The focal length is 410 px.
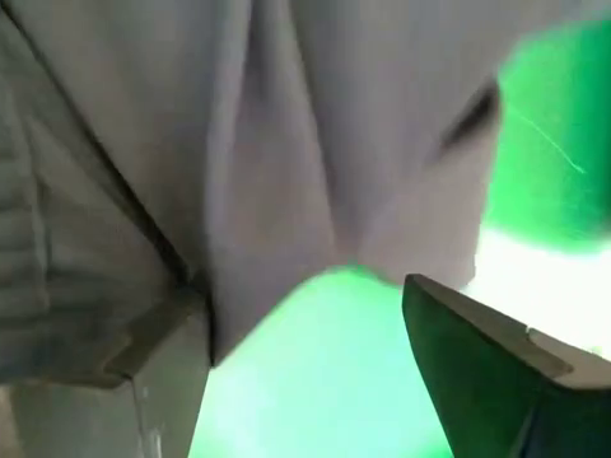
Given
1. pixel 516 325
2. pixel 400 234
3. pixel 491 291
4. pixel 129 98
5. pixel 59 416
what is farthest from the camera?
pixel 491 291

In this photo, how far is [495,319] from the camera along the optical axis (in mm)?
79

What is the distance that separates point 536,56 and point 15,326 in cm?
27.6

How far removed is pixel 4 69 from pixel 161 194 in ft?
0.15

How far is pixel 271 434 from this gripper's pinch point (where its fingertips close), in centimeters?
9.1

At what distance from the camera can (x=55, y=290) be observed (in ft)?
0.33

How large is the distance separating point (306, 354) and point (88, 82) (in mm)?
129

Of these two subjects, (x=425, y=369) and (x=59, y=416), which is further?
(x=425, y=369)

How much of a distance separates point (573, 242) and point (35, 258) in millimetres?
320

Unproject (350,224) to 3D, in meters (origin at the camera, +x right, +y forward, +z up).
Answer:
(0.016, 0.153, 0.002)

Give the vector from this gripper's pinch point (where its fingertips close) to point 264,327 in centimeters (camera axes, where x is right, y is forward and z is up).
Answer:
(-1.8, 5.0, -2.0)

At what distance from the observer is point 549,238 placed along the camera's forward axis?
276mm

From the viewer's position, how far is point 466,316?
82mm

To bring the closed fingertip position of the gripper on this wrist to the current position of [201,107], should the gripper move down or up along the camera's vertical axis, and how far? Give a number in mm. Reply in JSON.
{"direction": "up", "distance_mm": 50}

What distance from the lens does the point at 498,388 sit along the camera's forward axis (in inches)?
2.87

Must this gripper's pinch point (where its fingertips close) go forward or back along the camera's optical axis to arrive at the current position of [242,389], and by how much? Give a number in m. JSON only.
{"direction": "forward", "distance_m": 0.049}

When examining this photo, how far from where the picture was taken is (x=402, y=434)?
21.8 centimetres

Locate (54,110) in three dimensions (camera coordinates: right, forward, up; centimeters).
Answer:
(-6.4, 9.9, 3.0)

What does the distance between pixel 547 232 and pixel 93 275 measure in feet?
0.89

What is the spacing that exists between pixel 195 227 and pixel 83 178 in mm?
31

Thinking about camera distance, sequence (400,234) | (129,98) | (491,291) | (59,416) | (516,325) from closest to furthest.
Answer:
(59,416) → (516,325) → (129,98) → (400,234) → (491,291)

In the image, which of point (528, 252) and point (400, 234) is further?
point (528, 252)

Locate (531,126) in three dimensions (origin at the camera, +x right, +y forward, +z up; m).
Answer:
(0.130, 0.246, 0.059)

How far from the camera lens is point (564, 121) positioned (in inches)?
10.48

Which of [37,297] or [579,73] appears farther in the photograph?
[579,73]

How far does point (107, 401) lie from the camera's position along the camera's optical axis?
47 millimetres

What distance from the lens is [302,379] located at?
0.573 ft
